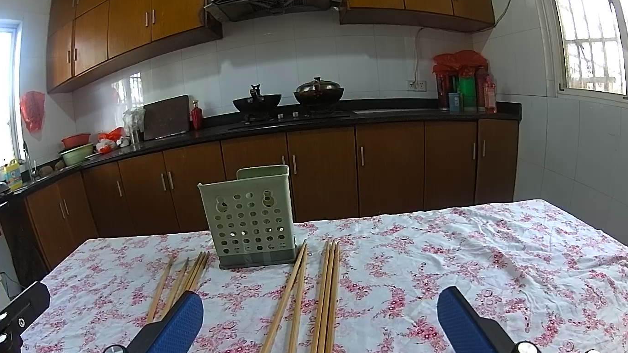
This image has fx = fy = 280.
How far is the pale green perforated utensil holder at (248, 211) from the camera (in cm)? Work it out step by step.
Actual size ~ 15.1 cm
Edges: (242, 168), (252, 266)
Size in the image = sqrt((252 - 242)**2 + (266 - 168)**2) = 99 px
Depth = focal length * actual size / size in the image = 280 * 15.1 / 99 = 42.7 cm
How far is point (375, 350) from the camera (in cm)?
25.4
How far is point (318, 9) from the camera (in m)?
1.65
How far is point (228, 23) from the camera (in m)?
1.66
